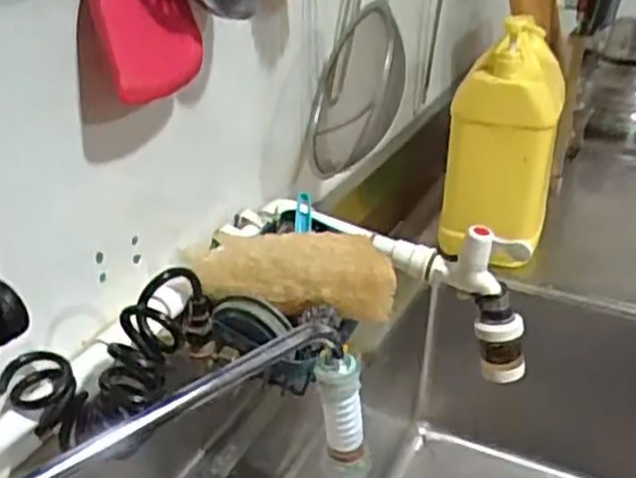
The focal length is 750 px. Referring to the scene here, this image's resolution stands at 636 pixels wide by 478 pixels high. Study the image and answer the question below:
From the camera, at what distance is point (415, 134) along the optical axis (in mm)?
1031

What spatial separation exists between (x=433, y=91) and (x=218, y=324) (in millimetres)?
669

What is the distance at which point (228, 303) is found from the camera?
23.65 inches

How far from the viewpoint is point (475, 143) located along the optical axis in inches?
35.71

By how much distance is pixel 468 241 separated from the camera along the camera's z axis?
0.661 meters

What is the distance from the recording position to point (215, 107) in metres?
0.652

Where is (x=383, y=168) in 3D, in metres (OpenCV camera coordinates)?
(0.087, -0.093, 1.006)

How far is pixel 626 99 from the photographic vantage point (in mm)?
1358

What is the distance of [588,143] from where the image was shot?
1.302 m

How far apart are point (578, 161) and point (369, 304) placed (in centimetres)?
79.4

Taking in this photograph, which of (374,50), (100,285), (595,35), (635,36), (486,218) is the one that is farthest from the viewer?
(635,36)

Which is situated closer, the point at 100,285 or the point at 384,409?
the point at 100,285

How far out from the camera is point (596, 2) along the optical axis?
1.071 m

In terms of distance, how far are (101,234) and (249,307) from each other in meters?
0.127

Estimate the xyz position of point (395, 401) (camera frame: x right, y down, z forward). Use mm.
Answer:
(108, 226, 1036)

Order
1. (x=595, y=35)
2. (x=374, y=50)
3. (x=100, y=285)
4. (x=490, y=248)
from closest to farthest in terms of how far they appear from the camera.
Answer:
(x=100, y=285) < (x=490, y=248) < (x=374, y=50) < (x=595, y=35)

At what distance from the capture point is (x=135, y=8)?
49.6 centimetres

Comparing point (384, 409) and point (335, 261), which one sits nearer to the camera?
point (335, 261)

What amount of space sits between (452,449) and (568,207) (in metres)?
0.452

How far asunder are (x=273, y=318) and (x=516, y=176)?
18.16 inches

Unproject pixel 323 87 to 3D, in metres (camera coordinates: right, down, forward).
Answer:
(0.005, -0.161, 0.810)

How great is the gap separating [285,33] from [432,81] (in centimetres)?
47.7

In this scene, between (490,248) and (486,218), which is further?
(486,218)
